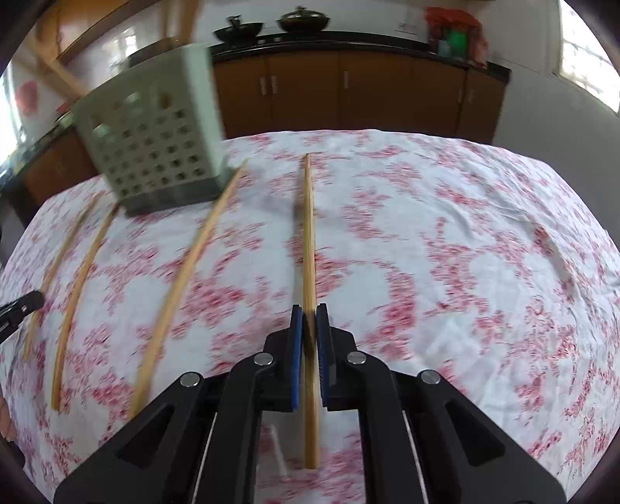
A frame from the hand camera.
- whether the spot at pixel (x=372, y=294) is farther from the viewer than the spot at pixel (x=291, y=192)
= no
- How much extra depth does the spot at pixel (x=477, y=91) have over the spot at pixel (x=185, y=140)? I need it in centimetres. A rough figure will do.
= 78
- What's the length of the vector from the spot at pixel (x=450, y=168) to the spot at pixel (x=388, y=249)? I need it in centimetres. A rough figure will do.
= 17
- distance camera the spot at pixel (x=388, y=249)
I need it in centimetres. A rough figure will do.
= 16
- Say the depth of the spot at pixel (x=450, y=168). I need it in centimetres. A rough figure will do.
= 24
